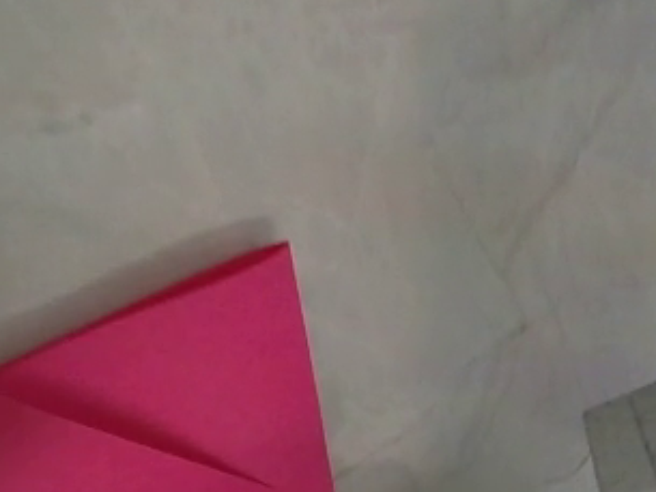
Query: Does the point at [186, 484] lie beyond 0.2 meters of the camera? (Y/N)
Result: N.
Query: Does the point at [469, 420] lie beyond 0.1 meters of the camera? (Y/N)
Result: Y.
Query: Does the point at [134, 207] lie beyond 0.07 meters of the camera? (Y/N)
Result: Y.
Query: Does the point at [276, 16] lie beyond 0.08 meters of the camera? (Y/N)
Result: Y.
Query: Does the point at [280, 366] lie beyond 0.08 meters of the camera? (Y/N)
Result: Y.
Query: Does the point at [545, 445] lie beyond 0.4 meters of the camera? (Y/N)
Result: N.
